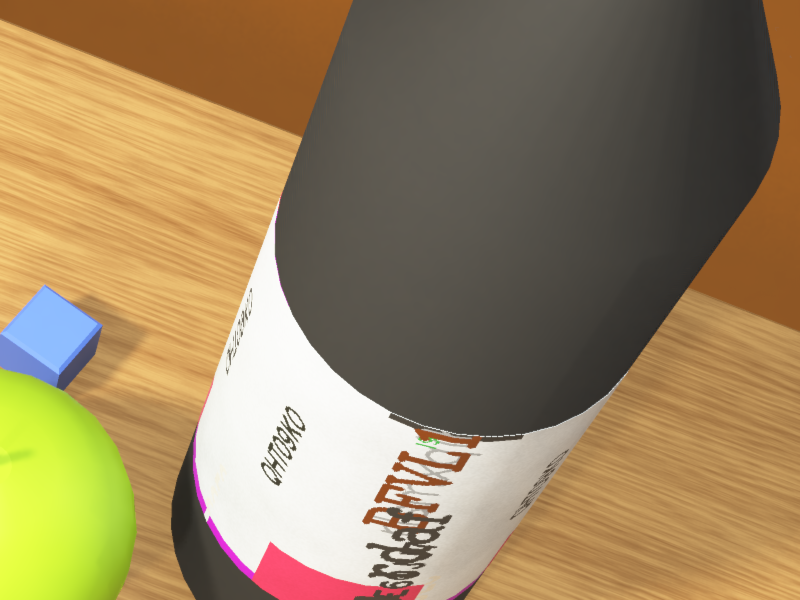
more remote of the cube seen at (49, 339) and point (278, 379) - The cube seen at (49, 339).
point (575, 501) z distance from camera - 657 mm.
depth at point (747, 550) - 663 mm.
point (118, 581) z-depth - 563 mm.
